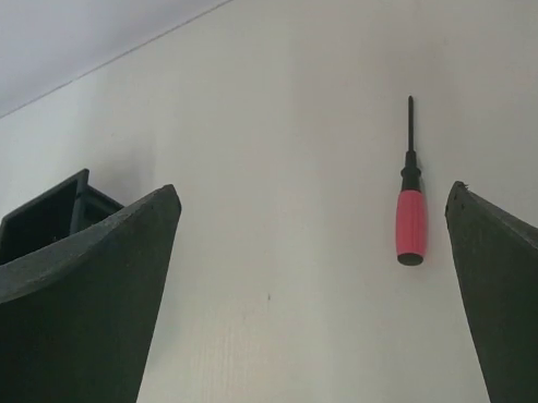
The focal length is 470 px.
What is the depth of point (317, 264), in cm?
36.9
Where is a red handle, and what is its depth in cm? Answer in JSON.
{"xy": [410, 203], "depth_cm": 34.5}
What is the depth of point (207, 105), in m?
0.544
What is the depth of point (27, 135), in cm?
71.1
